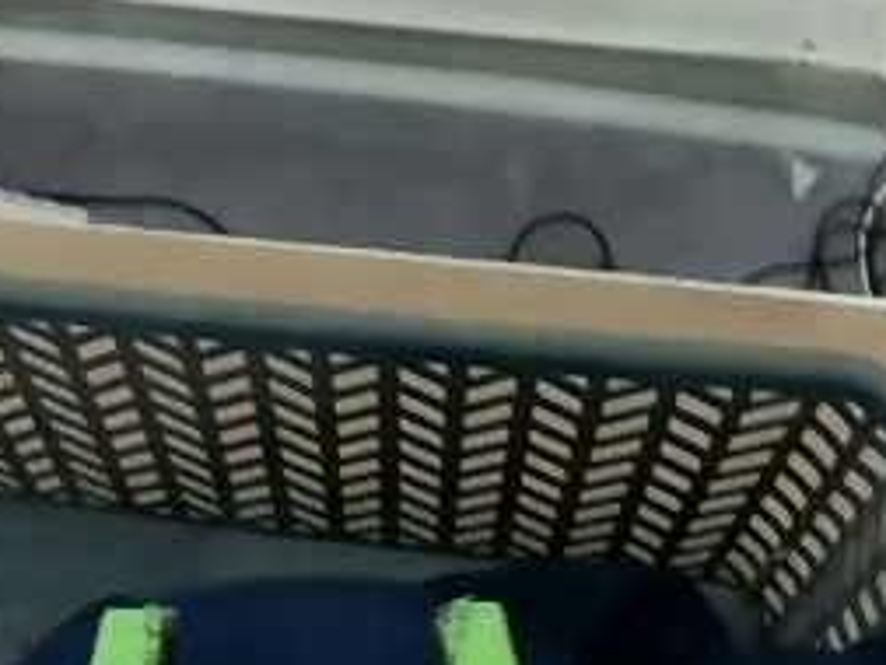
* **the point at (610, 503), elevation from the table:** 5.5 cm
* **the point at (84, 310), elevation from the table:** 12.0 cm
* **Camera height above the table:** 38.3 cm
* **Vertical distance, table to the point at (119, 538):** 0.0 cm
